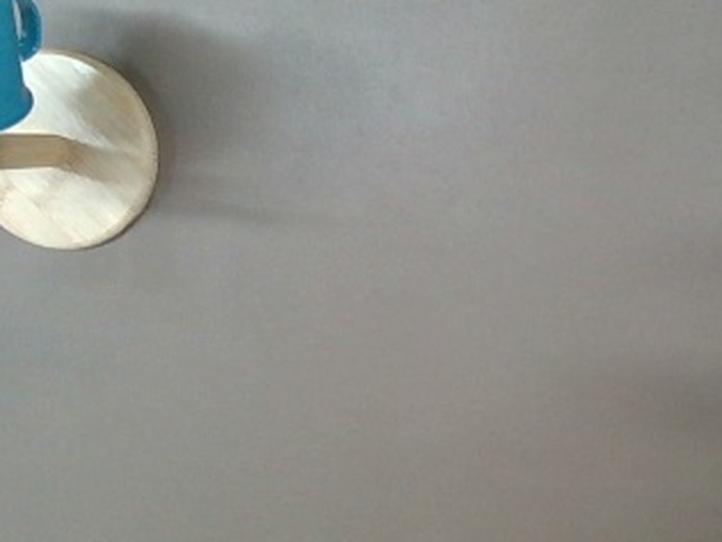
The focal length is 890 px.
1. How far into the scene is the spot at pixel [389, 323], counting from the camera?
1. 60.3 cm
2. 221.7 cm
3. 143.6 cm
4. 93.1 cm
1
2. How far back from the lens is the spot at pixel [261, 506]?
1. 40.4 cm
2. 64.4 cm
2
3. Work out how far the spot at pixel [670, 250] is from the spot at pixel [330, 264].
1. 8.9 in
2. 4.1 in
1
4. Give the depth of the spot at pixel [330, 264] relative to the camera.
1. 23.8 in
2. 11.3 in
1
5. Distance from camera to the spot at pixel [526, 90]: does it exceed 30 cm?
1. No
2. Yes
2
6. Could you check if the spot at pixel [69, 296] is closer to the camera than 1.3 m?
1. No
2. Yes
2
